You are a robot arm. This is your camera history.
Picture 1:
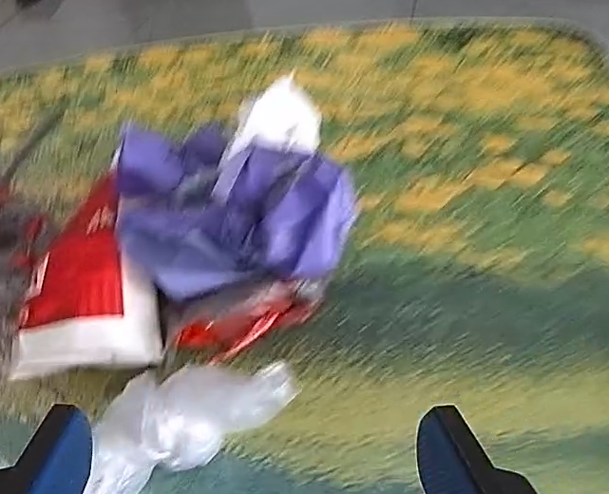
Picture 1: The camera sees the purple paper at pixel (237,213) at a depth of twenty-one centimetres.
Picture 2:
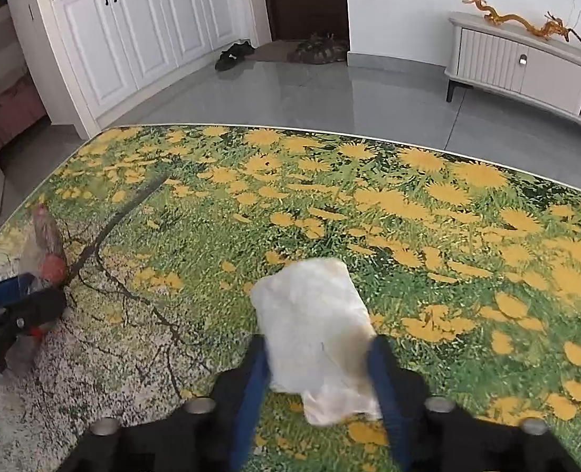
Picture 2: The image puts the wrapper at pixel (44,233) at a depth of eighteen centimetres.
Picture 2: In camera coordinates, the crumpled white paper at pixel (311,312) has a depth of thirteen centimetres.
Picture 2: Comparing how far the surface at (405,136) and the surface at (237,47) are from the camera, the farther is the surface at (237,47).
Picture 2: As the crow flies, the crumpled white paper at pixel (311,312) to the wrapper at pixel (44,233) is nineteen centimetres.
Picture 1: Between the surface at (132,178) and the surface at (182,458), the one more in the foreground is the surface at (182,458).
